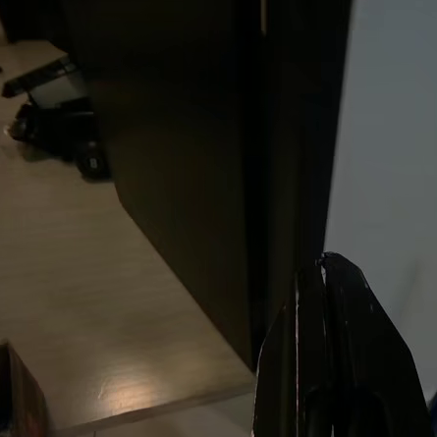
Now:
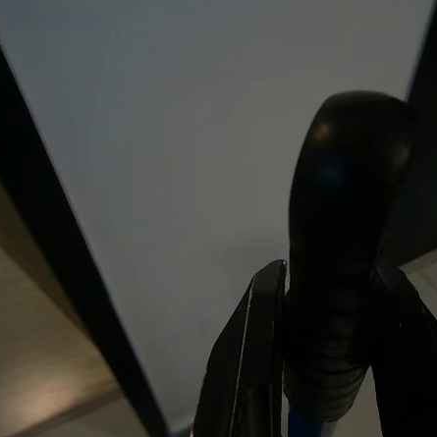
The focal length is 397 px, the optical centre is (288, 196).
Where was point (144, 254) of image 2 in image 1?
[374, 229]
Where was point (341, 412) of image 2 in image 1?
on the gripper
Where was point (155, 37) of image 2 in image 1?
out of view
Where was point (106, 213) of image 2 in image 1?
[367, 182]
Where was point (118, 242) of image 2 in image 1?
[362, 212]
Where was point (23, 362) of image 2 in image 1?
[167, 344]
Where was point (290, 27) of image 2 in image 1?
out of view
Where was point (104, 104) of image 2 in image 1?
[410, 83]
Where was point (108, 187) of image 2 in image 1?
[380, 157]
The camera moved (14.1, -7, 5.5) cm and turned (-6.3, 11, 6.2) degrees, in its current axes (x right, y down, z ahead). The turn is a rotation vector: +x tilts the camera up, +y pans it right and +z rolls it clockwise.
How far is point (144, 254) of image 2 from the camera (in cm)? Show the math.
In image 1: (374, 229)
Lens distortion: small
Corrected for the turn = (374, 229) rotated by (6.3, -11, -6.2) degrees = (297, 180)
Shift in x = 297 - 144 = 153 px
Pixels from centre = 297 - 288 = 9 px
Depth = (focal length * move right - pixels from centre * move ahead) / shift = (397 * 14.1 - 9 * 5.5) / 153 = (5597.7 - 49.5) / 153 = 5548.2 / 153 = 36.3 cm
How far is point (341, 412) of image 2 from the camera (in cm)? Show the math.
In image 1: it moves with the camera, so can't triangulate
Depth: about 10.2 cm
